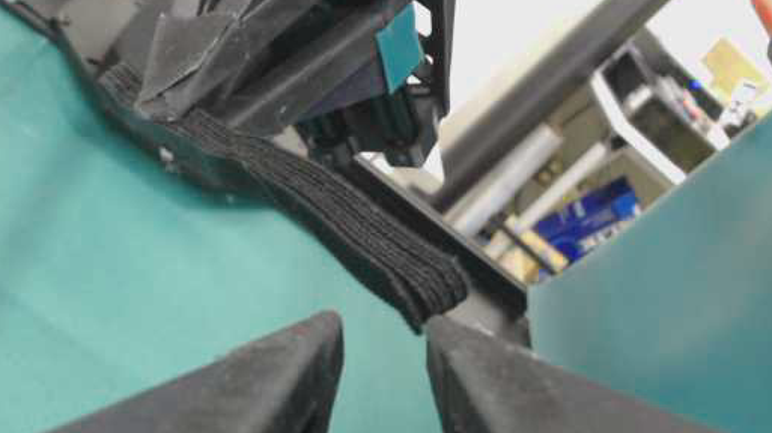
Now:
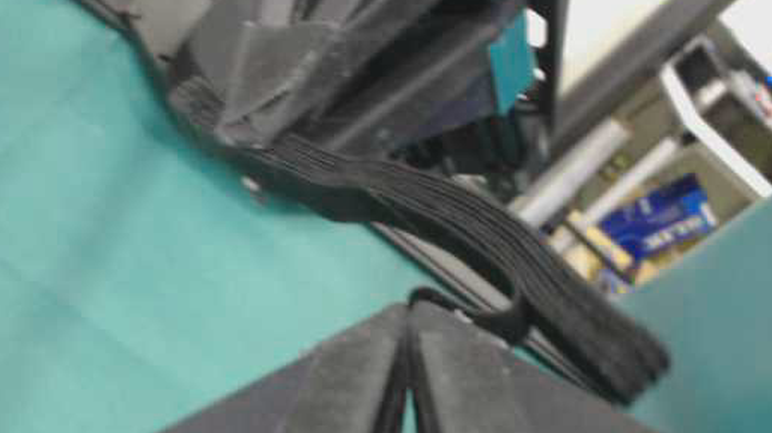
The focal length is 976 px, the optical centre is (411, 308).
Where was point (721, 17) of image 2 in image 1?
[647, 25]
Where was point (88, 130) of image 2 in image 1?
[18, 129]
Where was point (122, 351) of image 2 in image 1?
[56, 332]
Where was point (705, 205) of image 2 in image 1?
[636, 206]
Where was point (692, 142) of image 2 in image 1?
[622, 145]
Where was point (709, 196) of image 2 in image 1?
[639, 198]
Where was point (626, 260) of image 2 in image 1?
[562, 262]
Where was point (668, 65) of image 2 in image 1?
[597, 72]
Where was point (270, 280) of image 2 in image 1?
[199, 269]
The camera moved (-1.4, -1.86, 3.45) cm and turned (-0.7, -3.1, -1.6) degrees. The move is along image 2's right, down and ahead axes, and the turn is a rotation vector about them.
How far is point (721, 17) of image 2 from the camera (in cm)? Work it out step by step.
Same point in image 1: (647, 25)
Lens distortion: small
Corrected for the turn = (647, 25) rotated by (0.7, 3.1, 1.6) degrees = (713, 15)
Disparity in x = 713 - 721 = -8 px, too small to triangulate
Depth by eye ≈ 311.4 cm
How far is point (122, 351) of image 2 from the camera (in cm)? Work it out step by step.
Same point in image 1: (56, 332)
Lens distortion: small
Corrected for the turn = (56, 332) rotated by (0.7, 3.1, 1.6) degrees = (114, 311)
Disparity in y = 311 - 351 = -40 px
Pixels from centre = 311 - 308 = 3 px
Depth = (focal length · move down - pixels from centre · move ahead) / disparity = (976 · (-1.86) - 3 · 3.45) / (-40) = (-1815.36 - 10.35) / (-40) = -1825.71 / (-40) = 45.6 cm
